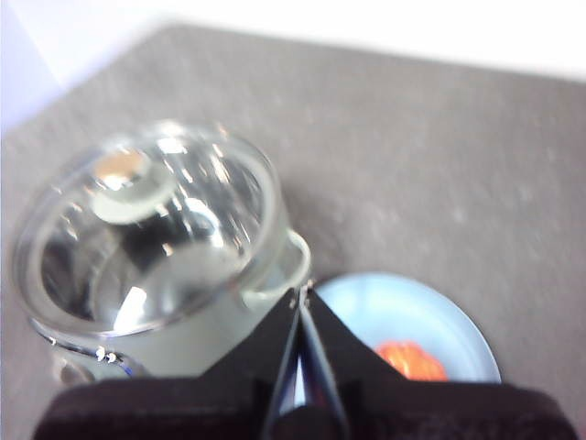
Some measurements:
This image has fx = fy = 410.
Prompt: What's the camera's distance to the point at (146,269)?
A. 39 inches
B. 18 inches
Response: B. 18 inches

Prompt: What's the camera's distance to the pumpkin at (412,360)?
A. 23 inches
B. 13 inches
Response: B. 13 inches

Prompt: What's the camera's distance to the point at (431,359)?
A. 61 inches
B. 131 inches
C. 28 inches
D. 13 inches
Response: D. 13 inches

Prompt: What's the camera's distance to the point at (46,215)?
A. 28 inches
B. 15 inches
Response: B. 15 inches

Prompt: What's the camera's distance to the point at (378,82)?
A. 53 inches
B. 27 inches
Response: B. 27 inches

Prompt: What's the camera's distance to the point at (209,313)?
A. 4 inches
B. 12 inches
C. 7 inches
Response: B. 12 inches

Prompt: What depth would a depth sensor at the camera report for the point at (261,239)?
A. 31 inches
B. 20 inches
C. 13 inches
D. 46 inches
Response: C. 13 inches

